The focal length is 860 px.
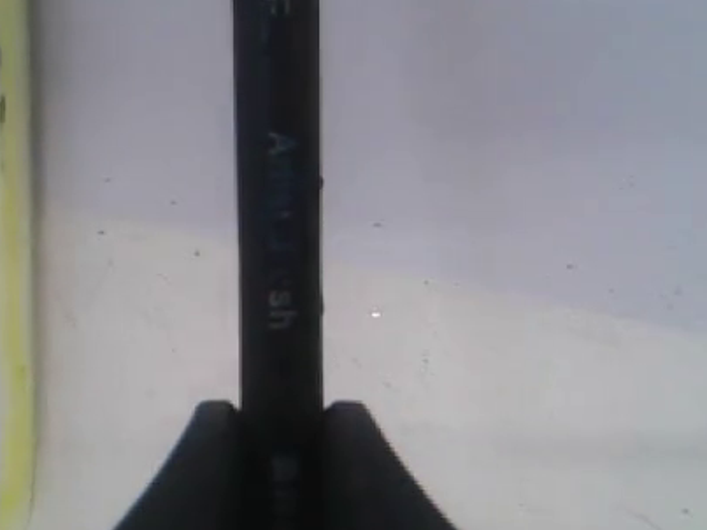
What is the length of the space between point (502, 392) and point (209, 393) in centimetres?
6.4

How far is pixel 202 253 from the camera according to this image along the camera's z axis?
0.606 feet

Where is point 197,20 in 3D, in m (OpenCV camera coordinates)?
(-0.032, -0.050, 0.174)

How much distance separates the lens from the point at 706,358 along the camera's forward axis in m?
0.190

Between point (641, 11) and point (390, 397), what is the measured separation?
0.307 feet

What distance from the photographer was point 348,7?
17.4 cm

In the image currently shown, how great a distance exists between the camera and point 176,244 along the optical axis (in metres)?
0.184

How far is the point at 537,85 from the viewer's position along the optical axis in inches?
6.99

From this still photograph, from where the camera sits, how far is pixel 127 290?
0.186 metres

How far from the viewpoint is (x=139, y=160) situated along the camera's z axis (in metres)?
0.180

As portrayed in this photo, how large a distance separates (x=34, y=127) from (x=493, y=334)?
0.354 feet

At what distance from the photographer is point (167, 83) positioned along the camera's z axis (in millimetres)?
177

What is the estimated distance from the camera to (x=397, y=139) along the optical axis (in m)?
0.180

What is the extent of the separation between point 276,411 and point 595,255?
101 mm

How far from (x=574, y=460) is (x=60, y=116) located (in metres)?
0.133

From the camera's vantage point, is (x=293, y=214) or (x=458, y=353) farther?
(x=458, y=353)

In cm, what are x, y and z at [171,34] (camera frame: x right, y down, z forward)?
(-3.8, -4.8, 17.5)

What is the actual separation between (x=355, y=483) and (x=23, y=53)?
4.70 inches

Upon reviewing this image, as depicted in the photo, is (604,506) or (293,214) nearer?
(293,214)

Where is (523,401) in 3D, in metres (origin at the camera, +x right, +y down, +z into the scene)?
(0.036, 0.029, 0.192)

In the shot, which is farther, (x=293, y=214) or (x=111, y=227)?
(x=111, y=227)
